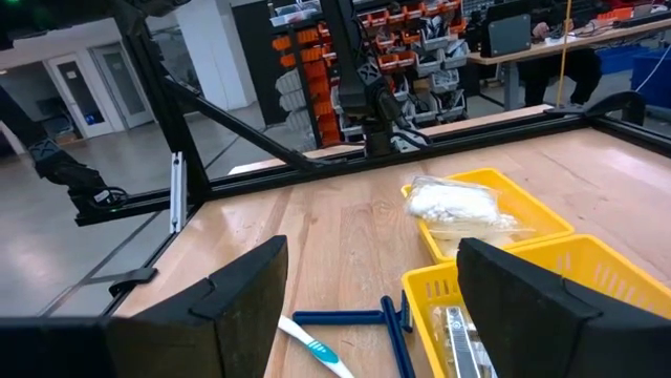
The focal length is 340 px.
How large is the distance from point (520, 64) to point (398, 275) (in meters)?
2.398

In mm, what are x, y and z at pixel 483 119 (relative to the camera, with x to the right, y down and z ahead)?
(310, -152, 712)

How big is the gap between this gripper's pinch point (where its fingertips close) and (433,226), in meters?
0.233

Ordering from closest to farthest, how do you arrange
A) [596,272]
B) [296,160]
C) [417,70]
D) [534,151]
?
[596,272]
[534,151]
[296,160]
[417,70]

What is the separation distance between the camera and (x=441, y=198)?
1.093ft

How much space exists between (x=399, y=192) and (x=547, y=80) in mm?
2319

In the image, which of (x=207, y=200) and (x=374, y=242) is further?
(x=207, y=200)

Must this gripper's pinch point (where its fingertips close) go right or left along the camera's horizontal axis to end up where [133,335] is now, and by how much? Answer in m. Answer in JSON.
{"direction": "left", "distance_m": 0.034}

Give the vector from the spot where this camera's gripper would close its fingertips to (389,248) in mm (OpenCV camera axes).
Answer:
(52, 49, 293)

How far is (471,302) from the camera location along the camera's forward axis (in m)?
0.095

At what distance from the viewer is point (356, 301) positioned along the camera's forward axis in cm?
33.1

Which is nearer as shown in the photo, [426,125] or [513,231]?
[513,231]

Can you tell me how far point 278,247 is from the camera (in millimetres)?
94

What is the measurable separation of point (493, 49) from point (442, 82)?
32.0 cm

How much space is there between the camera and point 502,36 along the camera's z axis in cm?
190.9

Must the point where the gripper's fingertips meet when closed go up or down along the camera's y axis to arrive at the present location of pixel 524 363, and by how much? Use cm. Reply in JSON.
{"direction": "down", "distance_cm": 1.9}

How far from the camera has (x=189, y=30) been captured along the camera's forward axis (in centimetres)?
449.4

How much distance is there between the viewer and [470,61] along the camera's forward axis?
206.4cm

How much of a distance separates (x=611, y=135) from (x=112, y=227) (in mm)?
3385

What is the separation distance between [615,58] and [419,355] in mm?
3682

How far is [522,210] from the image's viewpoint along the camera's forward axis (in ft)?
1.110

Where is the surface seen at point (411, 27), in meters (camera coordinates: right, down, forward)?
(0.444, -0.972, 2.008)

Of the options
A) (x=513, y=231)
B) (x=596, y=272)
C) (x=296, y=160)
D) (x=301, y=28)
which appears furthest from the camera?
(x=301, y=28)

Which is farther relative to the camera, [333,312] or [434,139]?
[434,139]

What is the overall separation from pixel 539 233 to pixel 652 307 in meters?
0.102

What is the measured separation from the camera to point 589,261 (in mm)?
260

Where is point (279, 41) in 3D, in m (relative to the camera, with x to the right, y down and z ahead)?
(-0.422, -1.098, 2.480)
